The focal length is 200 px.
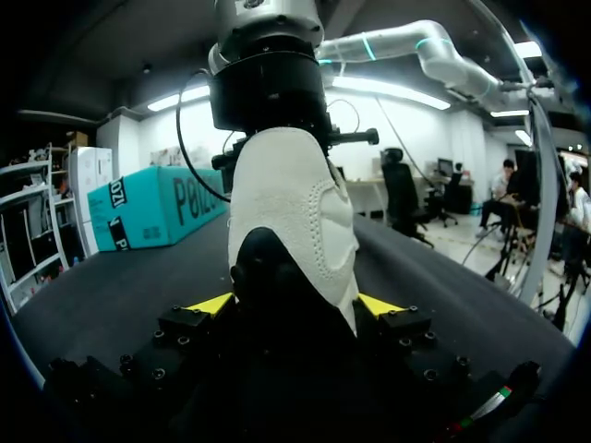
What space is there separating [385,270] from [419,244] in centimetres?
10.0

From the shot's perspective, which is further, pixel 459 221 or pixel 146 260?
pixel 459 221

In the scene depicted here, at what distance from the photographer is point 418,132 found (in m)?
3.16

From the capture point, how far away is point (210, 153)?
107.74 inches

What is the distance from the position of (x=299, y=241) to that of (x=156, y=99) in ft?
12.07

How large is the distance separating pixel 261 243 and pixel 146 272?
0.24 m

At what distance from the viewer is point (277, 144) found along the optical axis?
0.09 metres

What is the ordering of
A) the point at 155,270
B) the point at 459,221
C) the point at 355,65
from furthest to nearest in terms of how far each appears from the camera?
1. the point at 459,221
2. the point at 355,65
3. the point at 155,270

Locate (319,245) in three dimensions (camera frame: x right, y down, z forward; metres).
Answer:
(0.010, 0.008, 0.083)

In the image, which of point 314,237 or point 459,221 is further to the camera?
point 459,221

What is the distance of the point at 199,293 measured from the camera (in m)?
0.17

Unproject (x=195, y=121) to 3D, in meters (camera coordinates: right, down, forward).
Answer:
(-1.760, -1.835, 2.722)

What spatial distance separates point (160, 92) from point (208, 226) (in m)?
3.33

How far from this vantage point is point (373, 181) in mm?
2645

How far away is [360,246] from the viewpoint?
0.25 m

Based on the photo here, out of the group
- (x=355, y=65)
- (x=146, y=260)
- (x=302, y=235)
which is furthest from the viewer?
(x=355, y=65)

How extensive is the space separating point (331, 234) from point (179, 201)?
388 millimetres

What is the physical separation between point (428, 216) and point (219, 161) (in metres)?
2.12

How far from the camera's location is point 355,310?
3.22 inches

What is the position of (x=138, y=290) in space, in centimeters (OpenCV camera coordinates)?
(-18.4, 7.5, 16.3)

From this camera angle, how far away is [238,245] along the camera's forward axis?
0.09 metres

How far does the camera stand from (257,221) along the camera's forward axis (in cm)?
8.6
